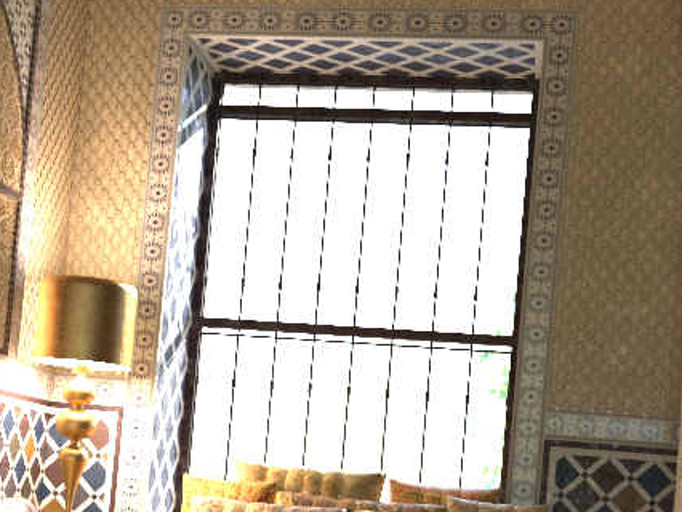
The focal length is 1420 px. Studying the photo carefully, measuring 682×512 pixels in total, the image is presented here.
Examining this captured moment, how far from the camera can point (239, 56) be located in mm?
12139

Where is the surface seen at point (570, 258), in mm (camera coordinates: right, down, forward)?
(1717, 32, 10896)

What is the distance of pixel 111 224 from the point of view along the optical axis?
37.6 ft

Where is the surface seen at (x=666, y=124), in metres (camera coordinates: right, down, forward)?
(2.41, -0.96, 10.97)

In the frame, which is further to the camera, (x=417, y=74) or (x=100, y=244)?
(x=417, y=74)

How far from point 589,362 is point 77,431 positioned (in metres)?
3.85

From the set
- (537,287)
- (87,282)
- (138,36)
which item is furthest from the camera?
(138,36)

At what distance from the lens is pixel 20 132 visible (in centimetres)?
1041

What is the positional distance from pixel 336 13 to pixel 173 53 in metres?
1.35

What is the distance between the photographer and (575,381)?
1072 centimetres

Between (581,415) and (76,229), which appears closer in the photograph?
(581,415)

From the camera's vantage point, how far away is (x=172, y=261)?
11.5m

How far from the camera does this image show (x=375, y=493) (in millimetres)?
10605

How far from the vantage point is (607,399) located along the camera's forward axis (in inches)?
420

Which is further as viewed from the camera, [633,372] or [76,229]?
[76,229]

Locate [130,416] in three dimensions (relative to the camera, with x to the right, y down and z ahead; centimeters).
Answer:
(-167, 127, 1116)

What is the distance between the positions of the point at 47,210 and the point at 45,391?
4.68 ft

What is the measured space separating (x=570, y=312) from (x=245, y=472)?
107 inches

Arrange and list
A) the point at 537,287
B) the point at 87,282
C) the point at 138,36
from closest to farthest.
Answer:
the point at 87,282, the point at 537,287, the point at 138,36

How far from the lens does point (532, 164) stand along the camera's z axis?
12040 mm

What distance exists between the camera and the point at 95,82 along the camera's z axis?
11.7m

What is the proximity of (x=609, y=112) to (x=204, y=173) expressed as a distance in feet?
11.4

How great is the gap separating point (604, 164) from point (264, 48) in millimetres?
2921
